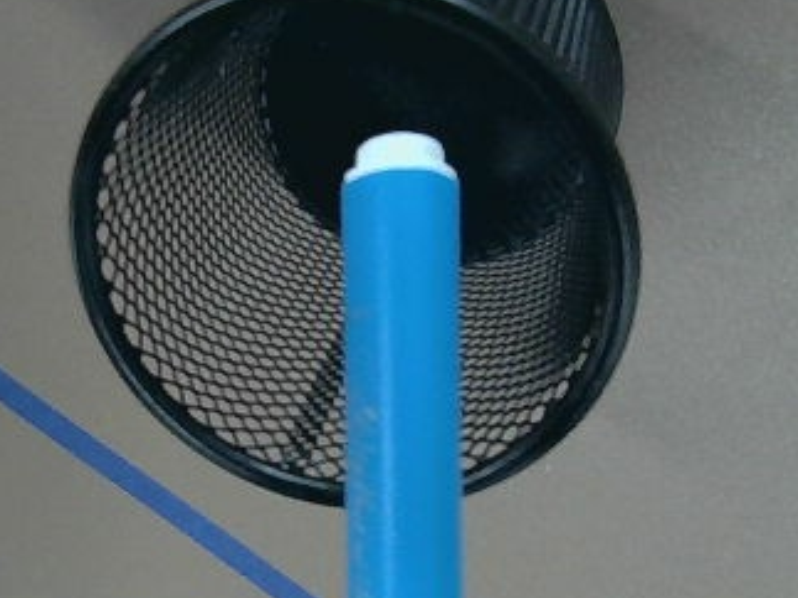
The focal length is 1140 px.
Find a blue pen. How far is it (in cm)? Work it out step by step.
Pixel: (406, 544)
Edges: (350, 562), (461, 560)
Apparent size = sqrt((461 - 350)^2 + (562 - 560)^2) = 111 px
Real size ≈ 1.4 cm
Depth = focal length * real size / apparent size = 1140 * 1.4 / 111 = 14.4 cm
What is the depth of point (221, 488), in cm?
33.3
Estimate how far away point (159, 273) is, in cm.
21.2
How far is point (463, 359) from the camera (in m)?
0.231
